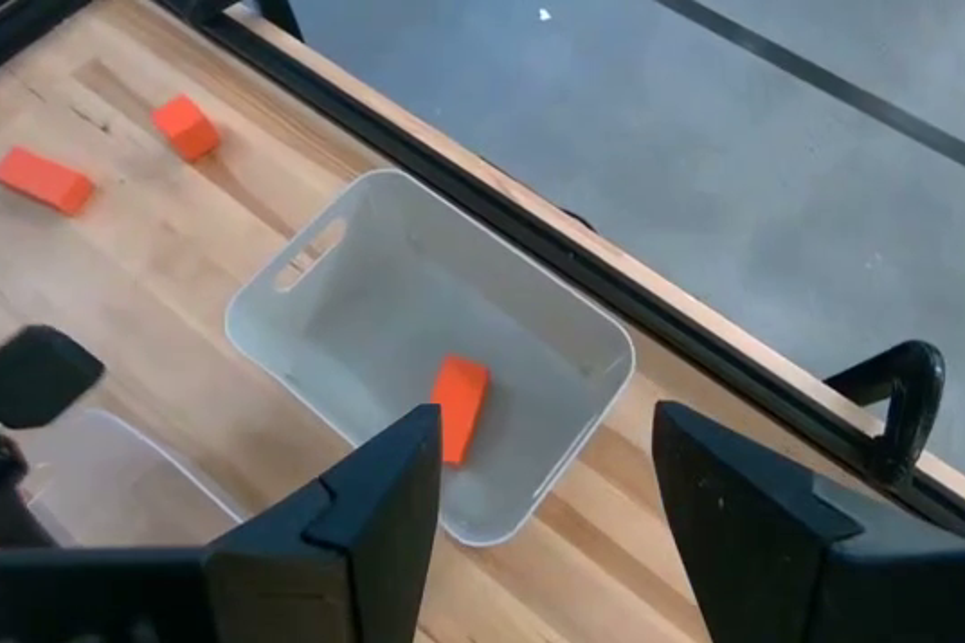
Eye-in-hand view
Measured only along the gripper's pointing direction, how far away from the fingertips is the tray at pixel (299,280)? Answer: Roughly 0.247 meters.
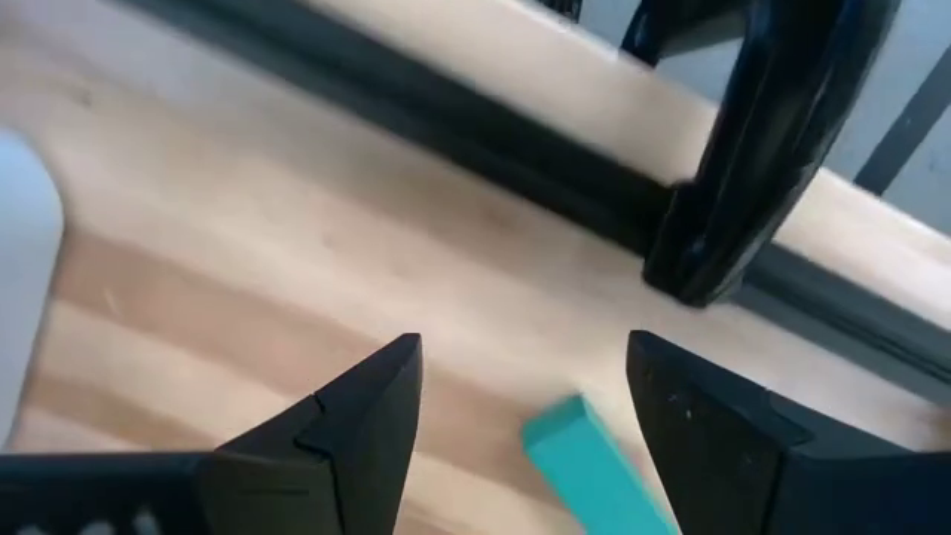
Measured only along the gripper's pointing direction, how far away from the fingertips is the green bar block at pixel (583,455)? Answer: Roughly 0.026 meters.
